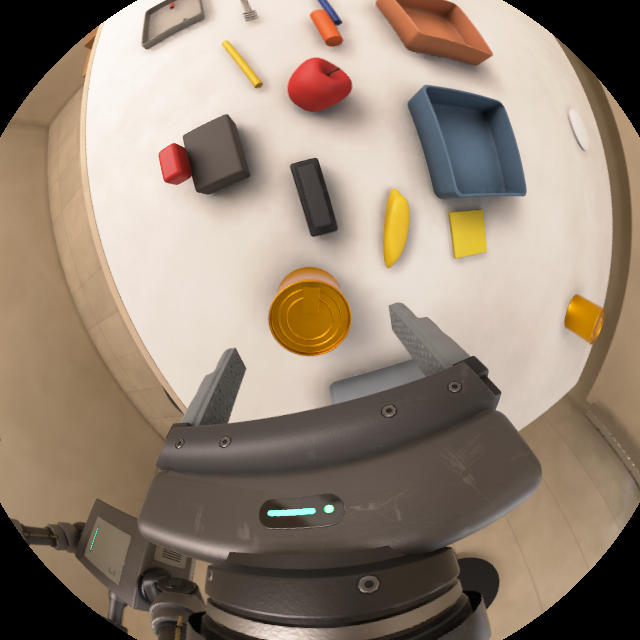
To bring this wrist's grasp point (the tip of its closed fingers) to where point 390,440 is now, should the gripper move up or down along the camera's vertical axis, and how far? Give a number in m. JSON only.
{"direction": "down", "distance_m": 0.016}

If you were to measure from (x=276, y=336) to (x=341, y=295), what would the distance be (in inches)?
2.74

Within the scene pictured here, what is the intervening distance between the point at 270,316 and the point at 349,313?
0.069 meters

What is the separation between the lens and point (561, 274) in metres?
0.248

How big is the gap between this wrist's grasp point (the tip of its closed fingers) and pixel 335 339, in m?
0.058

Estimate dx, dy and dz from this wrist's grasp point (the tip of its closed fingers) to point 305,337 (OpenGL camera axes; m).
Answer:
(-0.009, -0.003, -0.052)

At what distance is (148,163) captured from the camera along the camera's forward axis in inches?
6.36

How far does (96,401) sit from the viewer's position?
3.079ft

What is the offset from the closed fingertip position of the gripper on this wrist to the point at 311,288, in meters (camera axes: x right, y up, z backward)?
(-0.002, 0.039, -0.031)

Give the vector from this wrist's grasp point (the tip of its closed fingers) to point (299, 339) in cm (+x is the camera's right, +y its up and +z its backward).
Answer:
(-1.4, -0.5, -5.2)

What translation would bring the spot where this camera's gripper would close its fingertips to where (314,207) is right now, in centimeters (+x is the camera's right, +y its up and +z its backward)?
(0.0, 11.1, -2.5)

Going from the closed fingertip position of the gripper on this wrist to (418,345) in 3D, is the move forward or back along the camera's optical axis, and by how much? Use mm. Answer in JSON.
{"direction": "back", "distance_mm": 49}

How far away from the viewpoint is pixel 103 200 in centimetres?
16.7

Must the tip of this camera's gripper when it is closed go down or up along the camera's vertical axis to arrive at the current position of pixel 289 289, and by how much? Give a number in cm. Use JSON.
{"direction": "up", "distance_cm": 3.9}

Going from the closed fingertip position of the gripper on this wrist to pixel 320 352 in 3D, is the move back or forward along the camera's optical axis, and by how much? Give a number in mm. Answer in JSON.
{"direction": "forward", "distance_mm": 57}

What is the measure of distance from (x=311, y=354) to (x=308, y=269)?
0.280ft

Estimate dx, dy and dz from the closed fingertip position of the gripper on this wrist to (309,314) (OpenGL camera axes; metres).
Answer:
(-0.004, 0.018, -0.043)

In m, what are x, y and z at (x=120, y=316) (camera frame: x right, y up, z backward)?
(-1.251, 0.022, -0.997)

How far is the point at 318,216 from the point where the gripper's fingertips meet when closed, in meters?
0.108

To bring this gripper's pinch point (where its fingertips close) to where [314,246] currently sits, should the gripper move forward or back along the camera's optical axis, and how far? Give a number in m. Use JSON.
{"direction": "forward", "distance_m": 0.072}
